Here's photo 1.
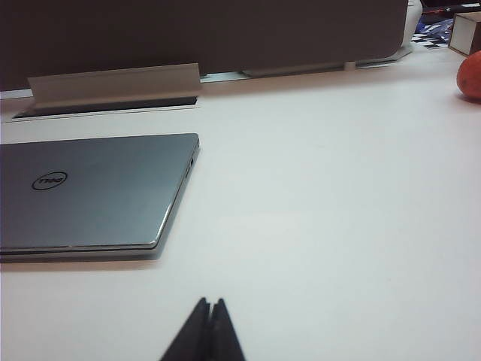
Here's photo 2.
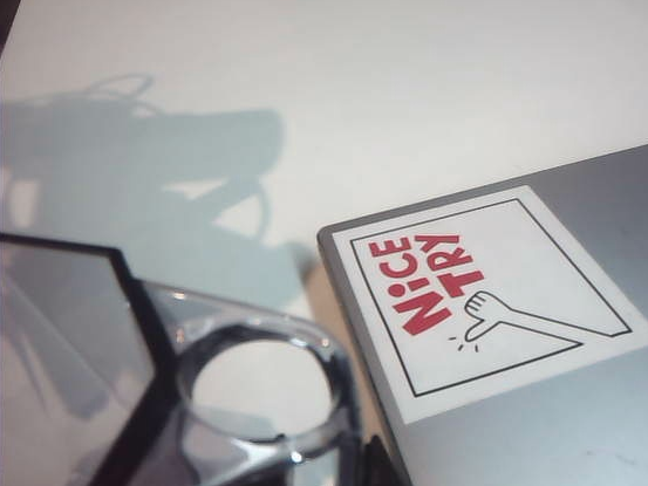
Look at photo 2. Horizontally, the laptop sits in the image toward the right.
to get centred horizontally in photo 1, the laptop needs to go right.
